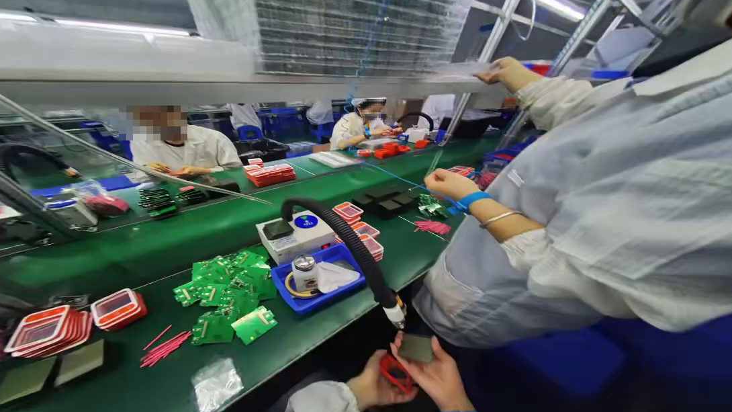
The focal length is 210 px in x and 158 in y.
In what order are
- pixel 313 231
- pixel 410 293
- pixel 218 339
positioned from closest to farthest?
pixel 218 339 < pixel 313 231 < pixel 410 293

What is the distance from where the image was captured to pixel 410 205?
780 millimetres

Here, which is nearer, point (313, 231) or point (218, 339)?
point (218, 339)

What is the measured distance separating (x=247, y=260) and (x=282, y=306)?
17.2 centimetres

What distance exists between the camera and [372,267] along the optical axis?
32.8 cm

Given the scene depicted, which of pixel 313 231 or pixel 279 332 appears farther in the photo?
pixel 313 231

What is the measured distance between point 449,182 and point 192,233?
0.780m

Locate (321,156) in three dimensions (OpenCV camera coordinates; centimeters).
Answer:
(-26.8, -38.9, 128.1)

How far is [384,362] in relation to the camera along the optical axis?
43.8cm

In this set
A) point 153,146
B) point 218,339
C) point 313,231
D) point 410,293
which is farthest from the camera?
point 153,146

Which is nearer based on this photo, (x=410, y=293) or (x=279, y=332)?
(x=279, y=332)

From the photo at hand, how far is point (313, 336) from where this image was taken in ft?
1.242

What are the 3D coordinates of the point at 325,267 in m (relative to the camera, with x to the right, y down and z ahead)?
(-0.099, 0.198, 0.503)

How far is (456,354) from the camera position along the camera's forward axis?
774 mm

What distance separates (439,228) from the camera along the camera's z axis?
0.749 metres

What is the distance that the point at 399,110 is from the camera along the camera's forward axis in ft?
13.875

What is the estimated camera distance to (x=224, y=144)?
3.304ft

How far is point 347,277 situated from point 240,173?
993mm

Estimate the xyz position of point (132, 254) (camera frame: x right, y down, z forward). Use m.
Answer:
(-0.746, 0.204, 0.558)

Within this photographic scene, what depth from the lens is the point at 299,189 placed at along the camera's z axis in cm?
174.2

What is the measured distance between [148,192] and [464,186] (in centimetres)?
102.5

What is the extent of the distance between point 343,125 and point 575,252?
149.6 cm

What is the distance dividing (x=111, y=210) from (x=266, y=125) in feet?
13.947
